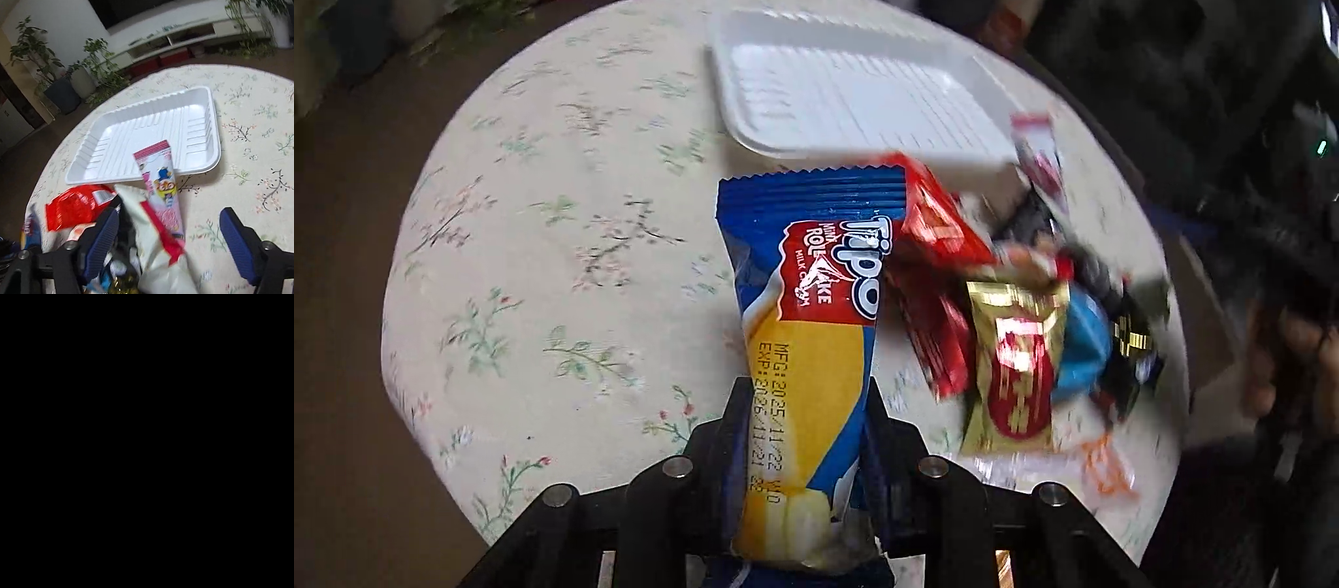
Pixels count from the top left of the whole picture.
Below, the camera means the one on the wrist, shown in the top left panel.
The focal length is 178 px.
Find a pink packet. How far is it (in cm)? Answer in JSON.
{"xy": [164, 183], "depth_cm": 18.8}
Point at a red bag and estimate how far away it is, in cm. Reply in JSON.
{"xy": [75, 209], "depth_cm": 21.5}
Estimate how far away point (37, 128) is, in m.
2.609
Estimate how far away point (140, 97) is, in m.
0.445
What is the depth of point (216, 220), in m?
0.183
